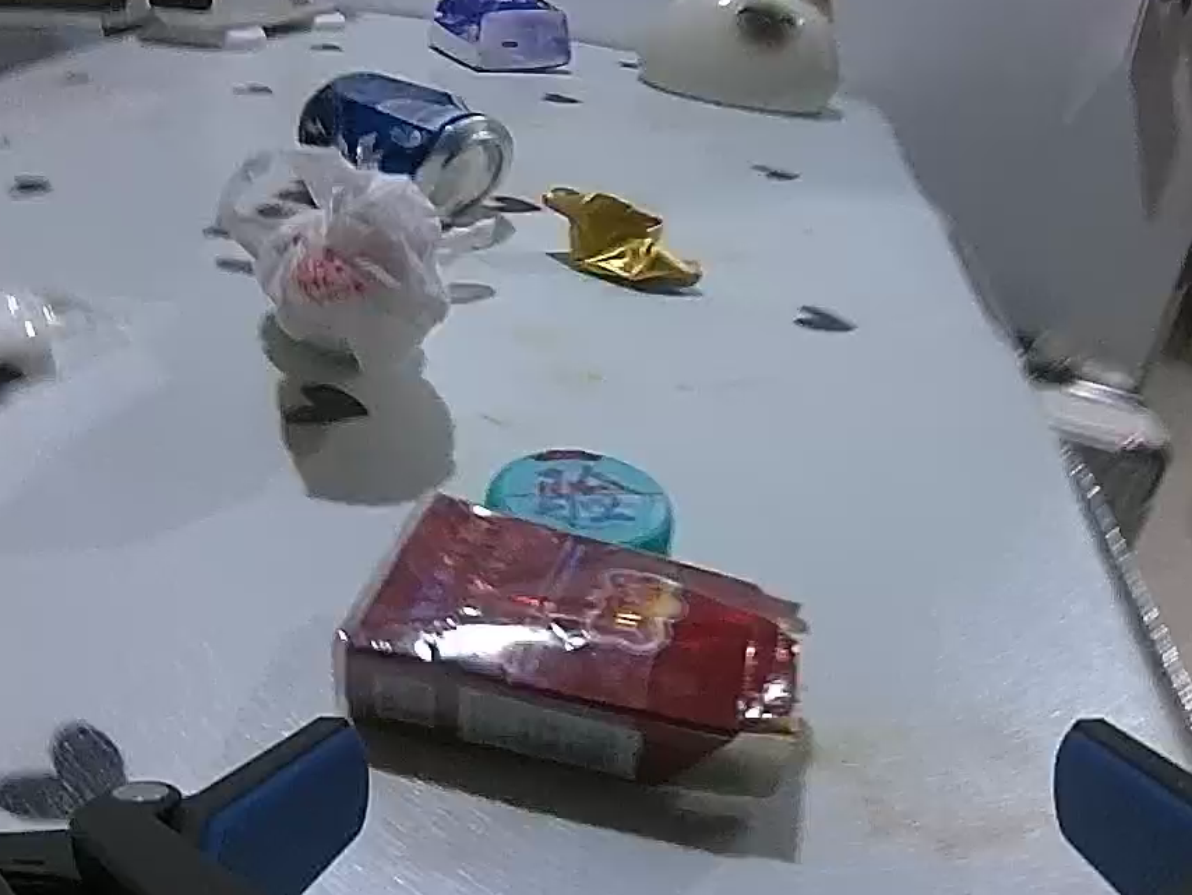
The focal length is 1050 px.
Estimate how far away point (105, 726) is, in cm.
18.2
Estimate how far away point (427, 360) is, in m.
0.345
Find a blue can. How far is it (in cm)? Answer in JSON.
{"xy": [408, 144], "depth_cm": 41.5}
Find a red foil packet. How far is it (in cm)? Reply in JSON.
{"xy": [574, 655], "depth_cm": 19.2}
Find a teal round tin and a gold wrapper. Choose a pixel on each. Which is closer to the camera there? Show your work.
Teal round tin: at (578, 496), depth ≈ 25.9 cm
Gold wrapper: at (623, 242), depth ≈ 44.5 cm
Comparison: 25.9 < 44.5
Closer: teal round tin
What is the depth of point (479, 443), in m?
0.306
